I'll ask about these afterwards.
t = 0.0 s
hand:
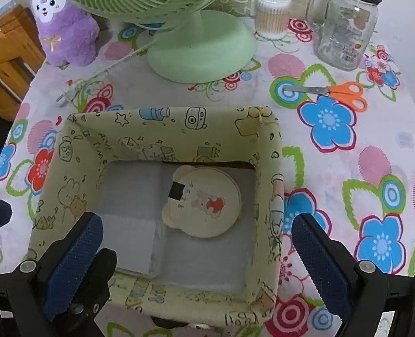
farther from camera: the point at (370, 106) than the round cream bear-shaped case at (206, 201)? yes
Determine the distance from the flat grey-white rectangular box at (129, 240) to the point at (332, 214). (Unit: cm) around 21.1 cm
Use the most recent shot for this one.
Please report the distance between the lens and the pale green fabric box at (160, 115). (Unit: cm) around 19.2 cm
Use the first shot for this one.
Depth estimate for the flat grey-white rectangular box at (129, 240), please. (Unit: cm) around 21.1 cm
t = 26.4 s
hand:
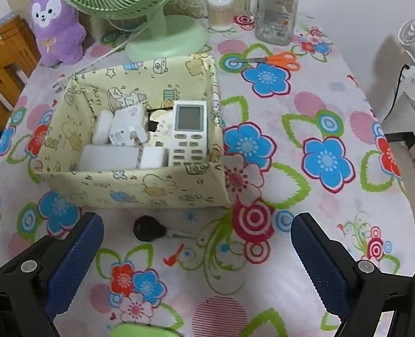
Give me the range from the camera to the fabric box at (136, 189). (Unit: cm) around 22.1 cm
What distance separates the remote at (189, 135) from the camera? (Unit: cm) around 28.7 cm
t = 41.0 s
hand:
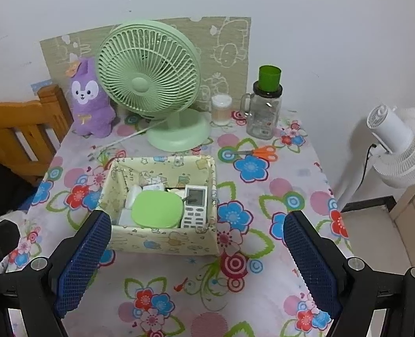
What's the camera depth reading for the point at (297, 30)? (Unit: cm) around 53.9 cm
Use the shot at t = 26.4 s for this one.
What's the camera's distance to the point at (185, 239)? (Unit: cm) around 26.8 cm
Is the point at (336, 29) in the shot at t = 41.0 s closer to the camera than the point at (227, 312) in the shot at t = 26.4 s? no
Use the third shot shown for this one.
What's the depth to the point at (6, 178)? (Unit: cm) around 77.2 cm
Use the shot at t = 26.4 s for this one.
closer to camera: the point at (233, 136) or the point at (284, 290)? the point at (284, 290)
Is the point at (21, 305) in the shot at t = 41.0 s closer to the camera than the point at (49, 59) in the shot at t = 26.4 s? yes
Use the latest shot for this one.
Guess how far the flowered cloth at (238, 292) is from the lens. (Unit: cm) around 36.7 cm
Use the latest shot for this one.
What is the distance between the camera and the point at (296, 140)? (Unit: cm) around 61.8 cm
